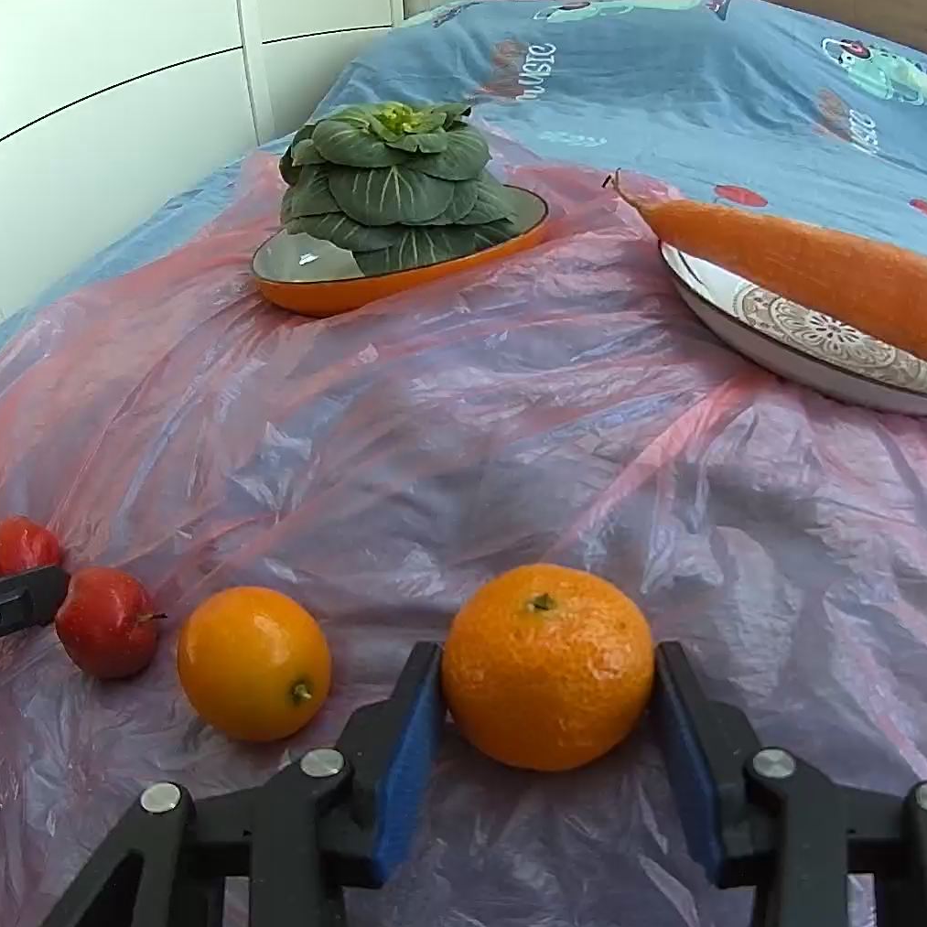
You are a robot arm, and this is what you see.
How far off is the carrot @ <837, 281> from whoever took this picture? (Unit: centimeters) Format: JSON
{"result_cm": 20.5}
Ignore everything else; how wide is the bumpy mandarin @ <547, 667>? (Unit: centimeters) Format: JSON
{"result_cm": 4.2}
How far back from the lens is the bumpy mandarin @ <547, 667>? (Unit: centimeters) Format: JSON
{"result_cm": 9.9}
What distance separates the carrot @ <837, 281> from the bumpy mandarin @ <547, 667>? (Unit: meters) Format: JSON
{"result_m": 0.208}
